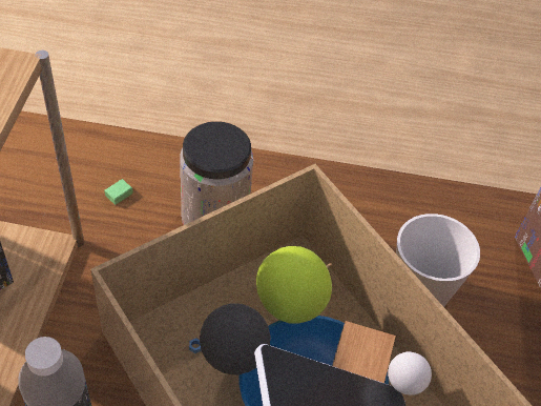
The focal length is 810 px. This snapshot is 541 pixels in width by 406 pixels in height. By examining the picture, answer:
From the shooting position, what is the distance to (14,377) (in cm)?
79.5

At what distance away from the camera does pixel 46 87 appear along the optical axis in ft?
2.368

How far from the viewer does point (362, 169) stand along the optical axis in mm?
1016

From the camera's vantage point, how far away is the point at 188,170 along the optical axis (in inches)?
33.52

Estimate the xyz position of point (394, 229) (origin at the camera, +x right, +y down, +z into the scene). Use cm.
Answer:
(14.5, 3.1, 96.1)

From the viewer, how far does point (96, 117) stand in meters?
2.025

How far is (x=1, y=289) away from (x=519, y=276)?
57.4cm

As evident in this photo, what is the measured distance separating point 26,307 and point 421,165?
1325 mm

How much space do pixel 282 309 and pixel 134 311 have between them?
170mm

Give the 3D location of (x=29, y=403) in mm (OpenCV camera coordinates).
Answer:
(-208, 173, 688)

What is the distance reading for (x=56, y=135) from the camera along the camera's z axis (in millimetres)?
770

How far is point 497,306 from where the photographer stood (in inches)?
35.64

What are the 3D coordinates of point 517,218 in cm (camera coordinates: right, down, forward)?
(29.3, 1.8, 98.5)

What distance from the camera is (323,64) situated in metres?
2.201

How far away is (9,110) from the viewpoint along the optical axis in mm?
655
